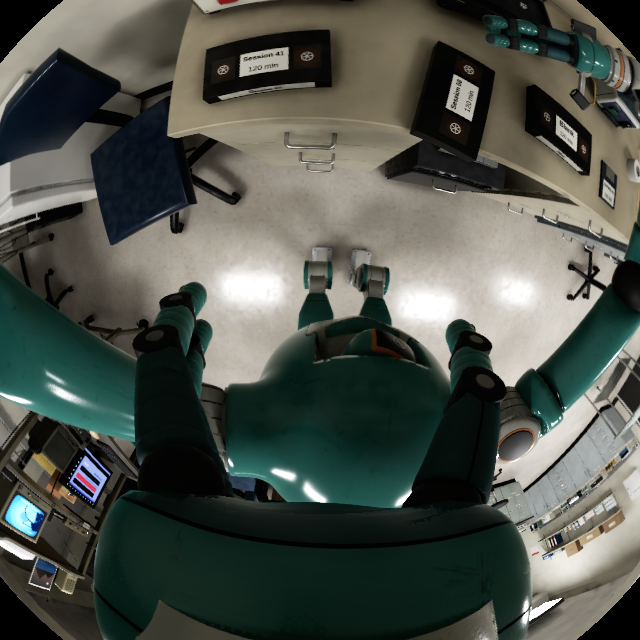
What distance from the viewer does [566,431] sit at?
7.157ft

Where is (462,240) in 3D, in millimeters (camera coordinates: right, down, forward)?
(790, -441, 1166)

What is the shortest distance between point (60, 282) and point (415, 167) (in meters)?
2.83

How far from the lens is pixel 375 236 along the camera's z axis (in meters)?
1.20

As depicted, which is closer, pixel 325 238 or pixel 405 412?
pixel 405 412

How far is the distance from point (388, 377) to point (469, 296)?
1341 millimetres

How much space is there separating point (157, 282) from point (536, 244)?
2.48 meters

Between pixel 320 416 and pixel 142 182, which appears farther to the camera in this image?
pixel 142 182

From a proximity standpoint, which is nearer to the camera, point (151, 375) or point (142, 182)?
point (151, 375)

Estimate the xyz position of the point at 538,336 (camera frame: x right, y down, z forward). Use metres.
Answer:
(1.741, 0.131, 1.425)

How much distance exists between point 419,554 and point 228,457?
0.964ft

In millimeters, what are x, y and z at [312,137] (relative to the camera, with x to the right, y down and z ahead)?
(-17, -411, 452)

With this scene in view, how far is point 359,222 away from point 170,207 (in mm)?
870

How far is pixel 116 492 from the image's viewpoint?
1.08 meters

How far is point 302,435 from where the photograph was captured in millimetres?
258

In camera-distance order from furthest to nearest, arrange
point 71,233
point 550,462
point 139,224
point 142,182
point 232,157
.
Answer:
1. point 550,462
2. point 71,233
3. point 232,157
4. point 139,224
5. point 142,182

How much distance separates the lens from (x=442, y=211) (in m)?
1.10

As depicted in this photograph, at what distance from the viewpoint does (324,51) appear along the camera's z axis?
0.635 ft

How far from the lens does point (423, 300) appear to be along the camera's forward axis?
1350mm

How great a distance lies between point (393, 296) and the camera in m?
1.35

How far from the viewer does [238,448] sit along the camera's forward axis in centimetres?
25.4

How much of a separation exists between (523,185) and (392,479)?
0.95m

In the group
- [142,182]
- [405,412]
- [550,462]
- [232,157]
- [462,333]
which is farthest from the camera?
[550,462]
